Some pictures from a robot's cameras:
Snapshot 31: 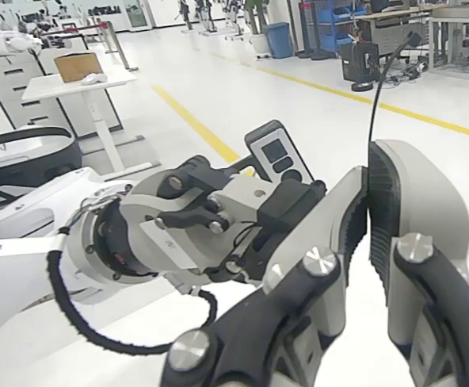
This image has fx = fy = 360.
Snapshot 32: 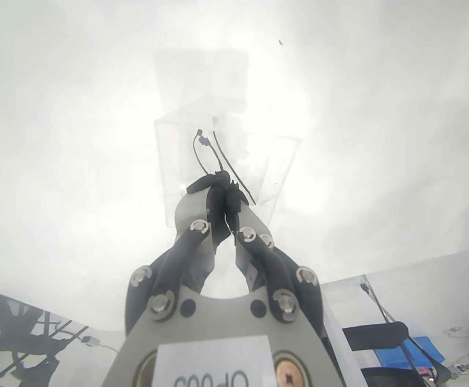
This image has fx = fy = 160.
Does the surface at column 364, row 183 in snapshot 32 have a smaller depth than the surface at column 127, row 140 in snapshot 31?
Yep
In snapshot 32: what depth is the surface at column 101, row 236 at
0.2 meters
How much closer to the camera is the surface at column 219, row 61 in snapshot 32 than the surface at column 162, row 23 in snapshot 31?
7.5 meters
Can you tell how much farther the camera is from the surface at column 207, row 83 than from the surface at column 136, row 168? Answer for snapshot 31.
2.2 meters
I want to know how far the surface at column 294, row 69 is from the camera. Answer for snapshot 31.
5.1 meters
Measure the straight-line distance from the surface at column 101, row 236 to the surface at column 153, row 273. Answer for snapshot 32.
0.2 meters
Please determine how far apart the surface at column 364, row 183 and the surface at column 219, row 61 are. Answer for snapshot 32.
0.2 meters
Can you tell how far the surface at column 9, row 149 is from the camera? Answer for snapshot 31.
2.9 meters
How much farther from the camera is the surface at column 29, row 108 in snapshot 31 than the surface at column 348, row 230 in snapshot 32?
3.4 meters
